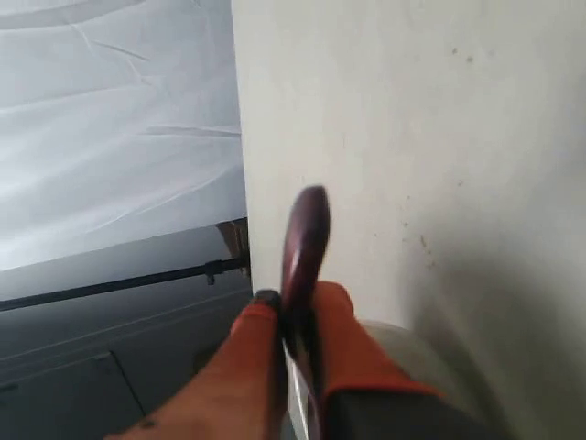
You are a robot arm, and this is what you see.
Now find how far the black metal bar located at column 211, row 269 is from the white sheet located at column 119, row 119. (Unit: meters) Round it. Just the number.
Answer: 0.38
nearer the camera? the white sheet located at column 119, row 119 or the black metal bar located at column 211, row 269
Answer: white sheet
